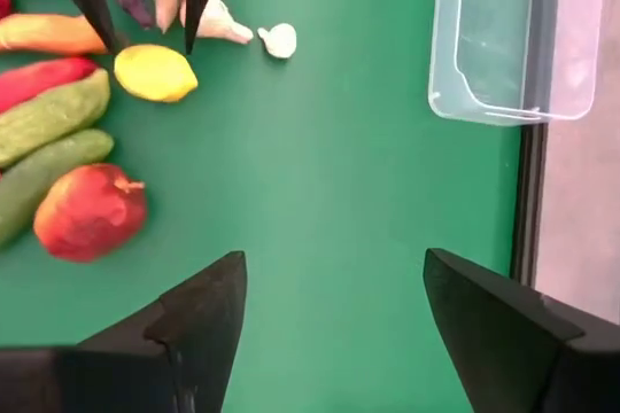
**Question:** How long is it, the lemon at (154,73)? I need it in inches.
**Answer:** Somewhere around 2.7 inches.

**Question:** Width of the lemon at (154,73) please. I need it in inches.
**Answer:** About 1.9 inches across.

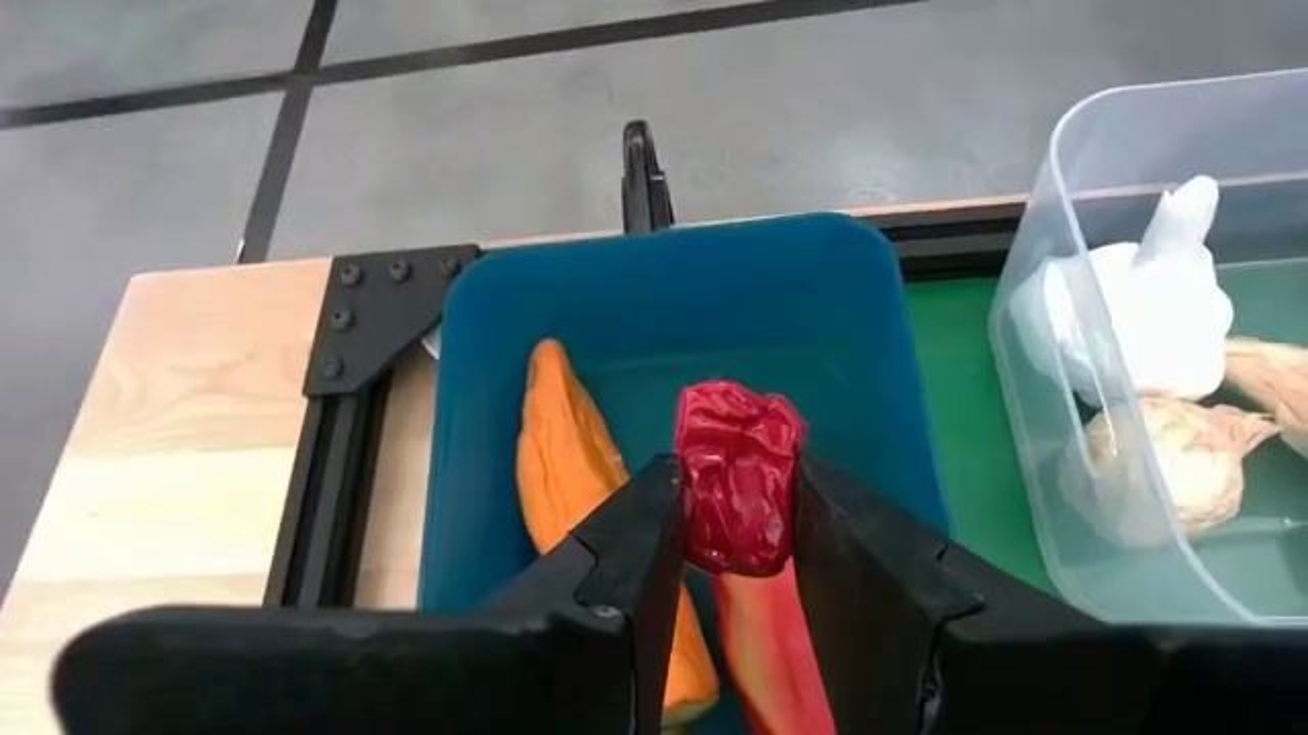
**Question:** How long is it, the small red pepper at (742,429)? I need it in inches.
**Answer:** Somewhere around 1.1 inches.

**Question:** Width of the small red pepper at (742,429) please. I need it in inches.
**Answer:** About 0.6 inches across.

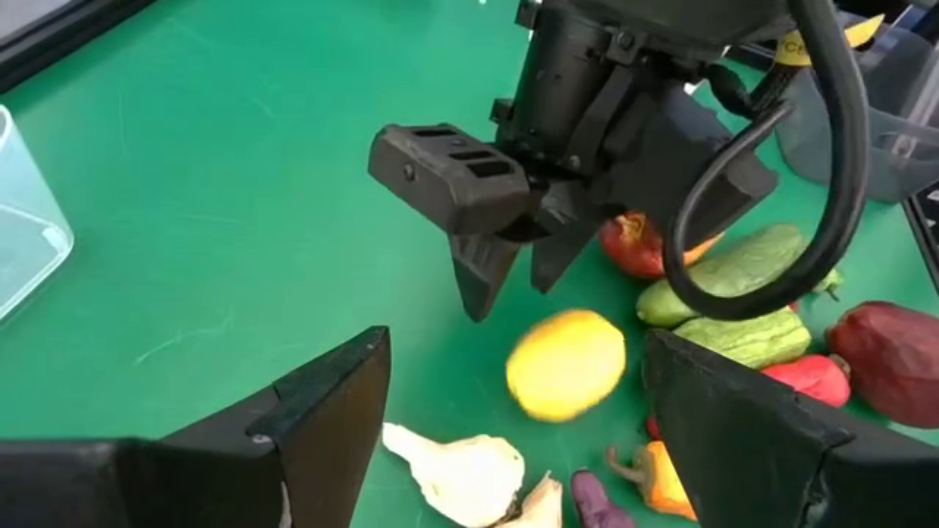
**Question:** Width of the yellow lemon please. I need it in inches.
**Answer:** About 2.4 inches across.

